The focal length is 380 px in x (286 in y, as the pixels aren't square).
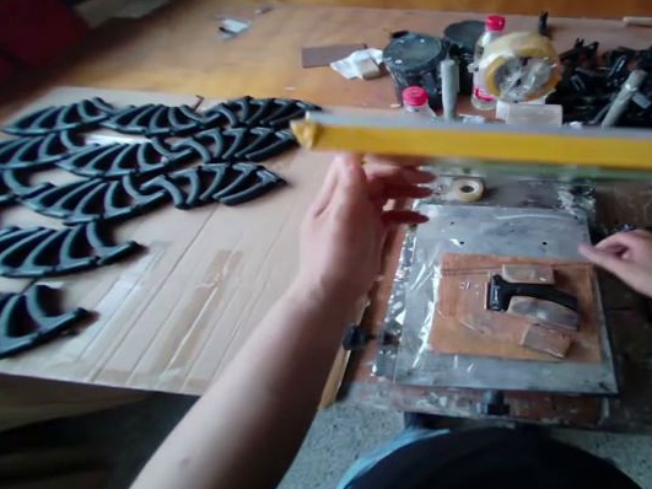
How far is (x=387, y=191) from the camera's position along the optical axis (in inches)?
11.68

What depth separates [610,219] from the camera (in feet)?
1.701

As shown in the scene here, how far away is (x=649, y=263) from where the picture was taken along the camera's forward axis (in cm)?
30.5

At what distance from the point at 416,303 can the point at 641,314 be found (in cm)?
32.2

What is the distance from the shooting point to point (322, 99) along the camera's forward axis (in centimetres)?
84.9

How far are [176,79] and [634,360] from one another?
47.36 inches

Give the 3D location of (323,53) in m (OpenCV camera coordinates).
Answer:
(-0.015, -0.645, 0.974)

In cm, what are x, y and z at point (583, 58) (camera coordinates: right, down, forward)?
(58.9, -59.2, 72.8)

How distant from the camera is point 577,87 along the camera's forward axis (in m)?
0.618

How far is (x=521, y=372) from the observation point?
402mm

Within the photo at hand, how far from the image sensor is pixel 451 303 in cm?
46.1

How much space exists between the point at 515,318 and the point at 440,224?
0.193m

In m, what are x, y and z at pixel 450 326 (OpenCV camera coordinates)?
(0.143, 0.131, 0.448)

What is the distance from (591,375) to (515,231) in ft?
0.806

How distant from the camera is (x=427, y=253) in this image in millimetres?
508

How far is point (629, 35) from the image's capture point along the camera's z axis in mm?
734
